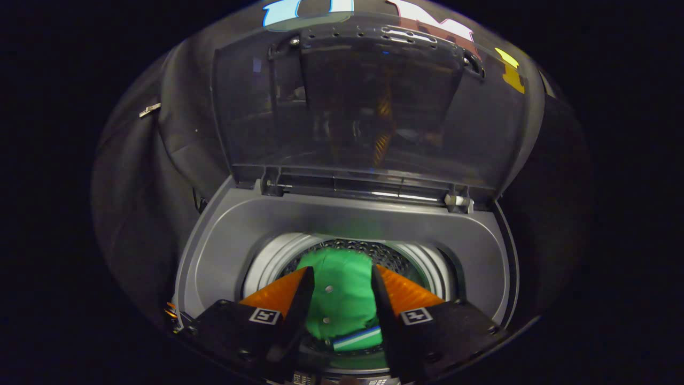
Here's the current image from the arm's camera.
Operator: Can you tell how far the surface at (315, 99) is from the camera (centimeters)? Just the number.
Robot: 12.9
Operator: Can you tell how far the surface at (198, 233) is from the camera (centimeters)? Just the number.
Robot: 13.9
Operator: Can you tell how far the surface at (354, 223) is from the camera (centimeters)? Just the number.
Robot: 19.4
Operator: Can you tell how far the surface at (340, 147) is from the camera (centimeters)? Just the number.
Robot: 16.6
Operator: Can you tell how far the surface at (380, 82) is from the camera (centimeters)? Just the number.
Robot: 11.2
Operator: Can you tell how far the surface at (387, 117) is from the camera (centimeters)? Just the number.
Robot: 13.8
